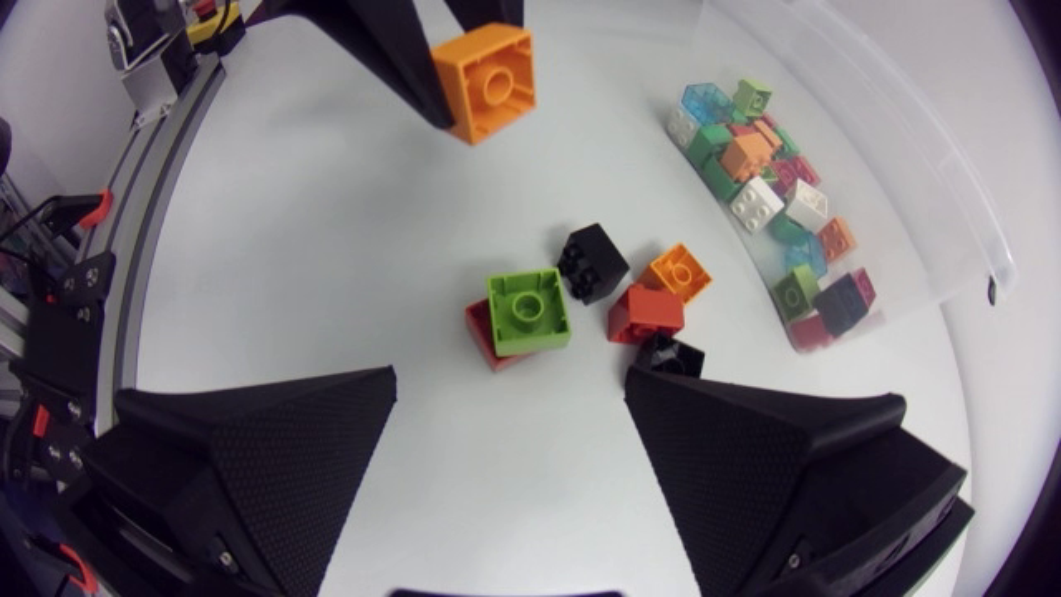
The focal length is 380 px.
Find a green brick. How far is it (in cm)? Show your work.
Location: (524, 296)
Edge pixels: (522, 273), (533, 350)
Size in the image = sqrt((533 - 522)^2 + (350 - 273)^2) = 78 px
Actual size: about 3.5 cm
Distance from the camera = focal length * actual size / size in the image = 380 * 3.5 / 78 = 17.1 cm
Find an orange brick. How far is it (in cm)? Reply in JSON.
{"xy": [484, 60], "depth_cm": 10.7}
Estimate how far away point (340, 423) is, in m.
0.07
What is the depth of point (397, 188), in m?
0.24
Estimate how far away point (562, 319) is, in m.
0.16
